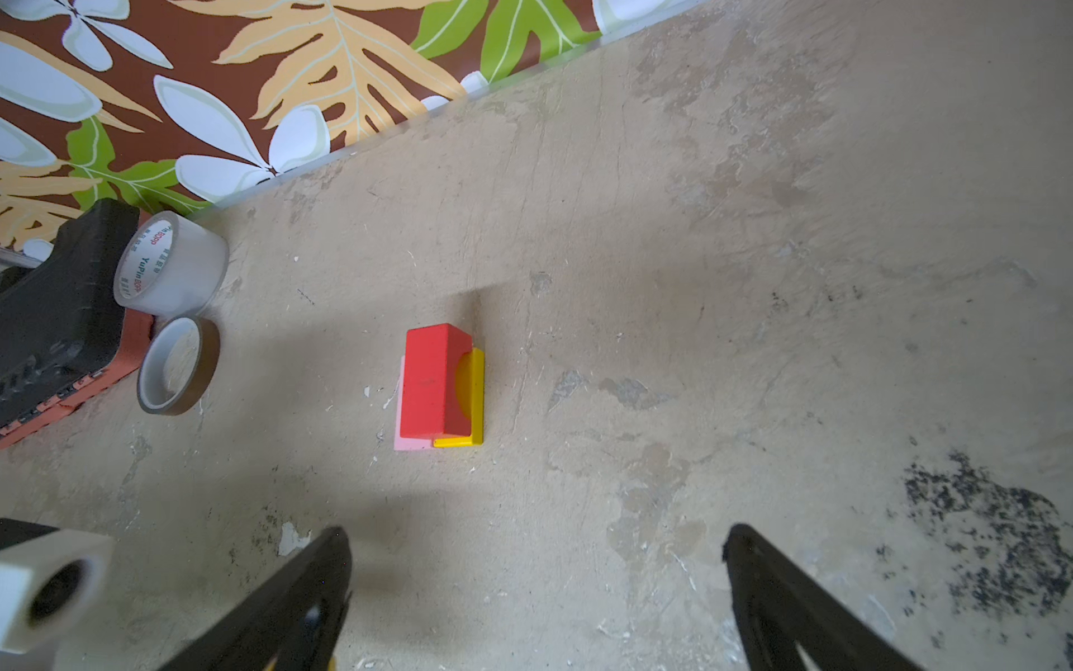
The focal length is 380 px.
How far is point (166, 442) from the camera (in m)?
0.353
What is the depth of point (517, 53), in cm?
34.2
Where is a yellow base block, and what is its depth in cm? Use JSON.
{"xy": [476, 401], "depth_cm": 24.1}
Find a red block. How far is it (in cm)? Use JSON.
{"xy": [434, 381], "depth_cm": 21.5}
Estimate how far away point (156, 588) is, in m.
0.306
